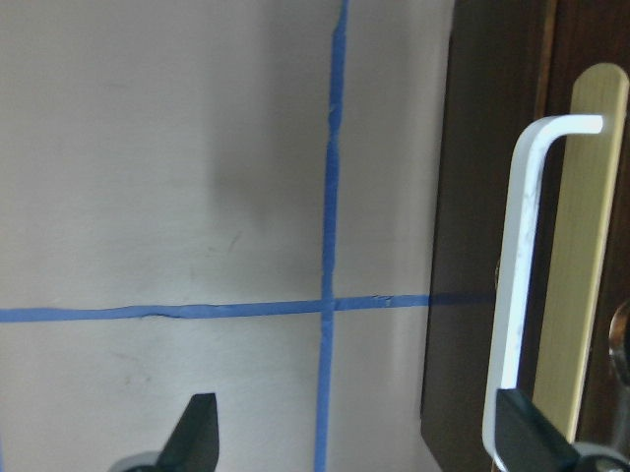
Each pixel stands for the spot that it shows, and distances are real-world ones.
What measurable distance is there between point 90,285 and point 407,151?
0.761 feet

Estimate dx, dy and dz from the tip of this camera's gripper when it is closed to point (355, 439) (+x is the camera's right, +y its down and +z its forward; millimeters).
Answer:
(18, 106, 207)

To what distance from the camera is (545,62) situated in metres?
0.22

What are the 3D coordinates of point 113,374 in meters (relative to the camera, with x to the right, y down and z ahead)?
(-0.137, 0.093, 0.303)

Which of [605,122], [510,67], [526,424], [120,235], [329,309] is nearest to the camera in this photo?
[526,424]

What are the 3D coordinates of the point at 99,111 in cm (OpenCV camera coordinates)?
(-13.0, -7.3, 26.9)

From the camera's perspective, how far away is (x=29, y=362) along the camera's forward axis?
0.942 ft

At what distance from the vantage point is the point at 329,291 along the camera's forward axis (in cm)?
33.6

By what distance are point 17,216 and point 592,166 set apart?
0.30 m

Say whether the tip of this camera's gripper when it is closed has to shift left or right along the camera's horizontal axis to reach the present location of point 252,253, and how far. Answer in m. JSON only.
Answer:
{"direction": "left", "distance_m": 0.058}

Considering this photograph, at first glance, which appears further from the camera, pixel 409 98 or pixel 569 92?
pixel 409 98

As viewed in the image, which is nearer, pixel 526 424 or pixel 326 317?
pixel 526 424

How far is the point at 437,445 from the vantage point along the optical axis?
0.34 meters

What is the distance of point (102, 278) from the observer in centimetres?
28.9

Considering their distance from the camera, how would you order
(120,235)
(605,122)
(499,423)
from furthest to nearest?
1. (120,235)
2. (605,122)
3. (499,423)

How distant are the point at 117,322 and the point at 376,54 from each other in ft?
0.81

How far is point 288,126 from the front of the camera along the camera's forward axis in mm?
304

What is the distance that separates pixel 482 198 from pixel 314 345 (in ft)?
0.53

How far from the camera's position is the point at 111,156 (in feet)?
0.91

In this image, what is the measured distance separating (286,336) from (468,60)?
0.737ft

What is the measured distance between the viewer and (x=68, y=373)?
29.5cm

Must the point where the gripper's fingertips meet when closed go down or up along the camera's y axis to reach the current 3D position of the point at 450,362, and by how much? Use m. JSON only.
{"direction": "down", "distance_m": 0.032}

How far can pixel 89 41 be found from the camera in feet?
0.86

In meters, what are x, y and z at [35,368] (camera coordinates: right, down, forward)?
(-0.181, 0.085, 0.289)

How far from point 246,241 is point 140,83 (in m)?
0.12

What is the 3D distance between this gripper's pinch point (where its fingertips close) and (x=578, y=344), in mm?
103

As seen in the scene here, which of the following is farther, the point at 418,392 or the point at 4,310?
the point at 418,392
